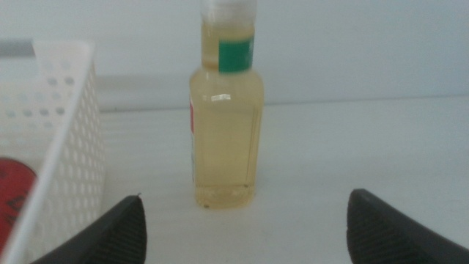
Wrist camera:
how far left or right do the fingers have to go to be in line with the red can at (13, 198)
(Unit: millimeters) 169 millimeters to the left
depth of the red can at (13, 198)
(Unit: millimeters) 247 millimeters
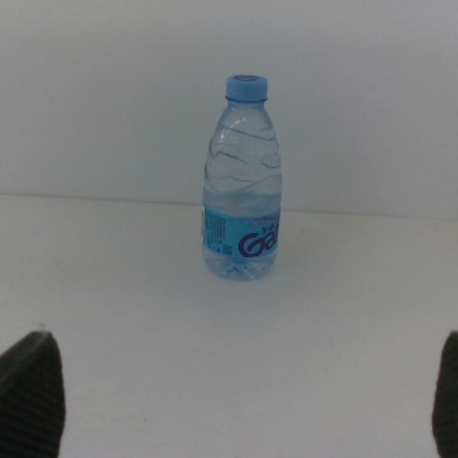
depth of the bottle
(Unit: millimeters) 482 millimeters
